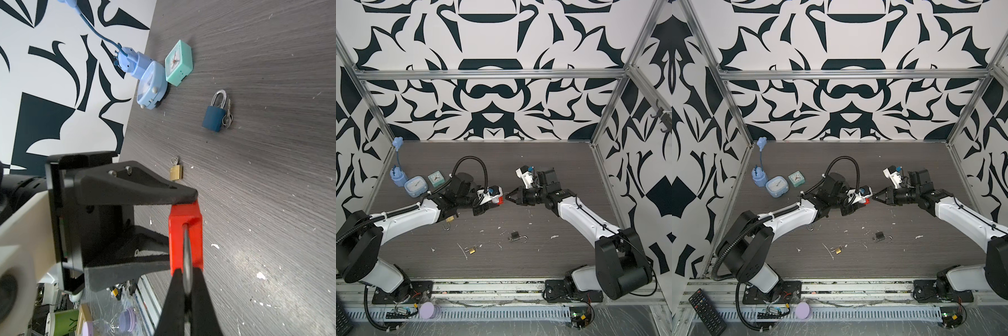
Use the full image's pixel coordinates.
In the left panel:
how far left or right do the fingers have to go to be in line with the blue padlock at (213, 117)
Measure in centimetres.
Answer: 5 centimetres to the right
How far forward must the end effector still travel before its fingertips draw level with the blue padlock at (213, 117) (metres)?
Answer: 0.25 metres
